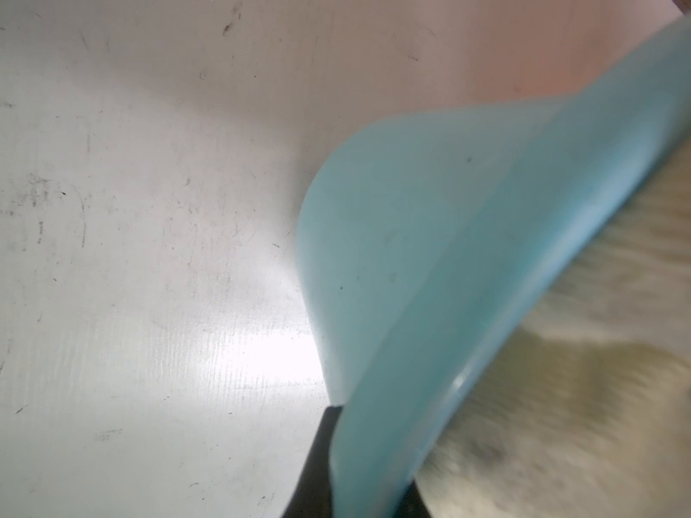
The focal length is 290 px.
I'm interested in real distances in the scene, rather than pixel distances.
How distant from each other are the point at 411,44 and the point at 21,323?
367 mm

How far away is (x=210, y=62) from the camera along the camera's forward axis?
0.702ft

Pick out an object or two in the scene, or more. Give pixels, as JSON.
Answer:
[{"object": "bucket", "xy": [437, 270]}]

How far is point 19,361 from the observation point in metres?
0.21

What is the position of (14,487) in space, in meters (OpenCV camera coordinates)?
(-0.238, 0.155, 0.219)

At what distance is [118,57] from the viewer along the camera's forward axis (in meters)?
0.20

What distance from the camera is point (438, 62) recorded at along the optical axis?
280mm

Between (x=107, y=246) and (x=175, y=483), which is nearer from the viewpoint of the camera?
(x=107, y=246)

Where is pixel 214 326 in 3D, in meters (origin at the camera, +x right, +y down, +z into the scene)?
(-0.110, 0.053, 0.250)

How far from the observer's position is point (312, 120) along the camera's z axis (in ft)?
0.81

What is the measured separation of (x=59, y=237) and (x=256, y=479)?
0.846 ft

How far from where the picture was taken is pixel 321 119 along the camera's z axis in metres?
0.25

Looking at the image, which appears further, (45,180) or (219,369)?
(219,369)

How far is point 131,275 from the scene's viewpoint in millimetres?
221

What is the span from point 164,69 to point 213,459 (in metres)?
0.30

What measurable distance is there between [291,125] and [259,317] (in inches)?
6.17

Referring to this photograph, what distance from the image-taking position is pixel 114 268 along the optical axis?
0.711 ft
